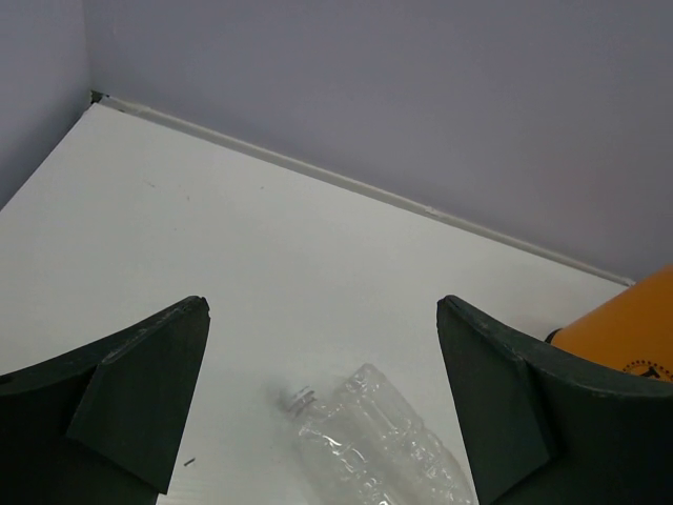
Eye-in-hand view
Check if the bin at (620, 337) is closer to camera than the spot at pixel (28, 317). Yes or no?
No
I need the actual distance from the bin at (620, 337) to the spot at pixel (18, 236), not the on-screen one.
74.5 cm
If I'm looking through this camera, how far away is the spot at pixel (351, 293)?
57.9 cm
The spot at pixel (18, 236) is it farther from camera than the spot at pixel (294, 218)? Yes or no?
No
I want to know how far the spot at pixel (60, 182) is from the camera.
51.0 cm
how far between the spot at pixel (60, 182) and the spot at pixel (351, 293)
40.0 cm
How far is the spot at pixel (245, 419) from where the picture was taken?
42.3 cm
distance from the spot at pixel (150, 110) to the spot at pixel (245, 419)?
51.8 cm
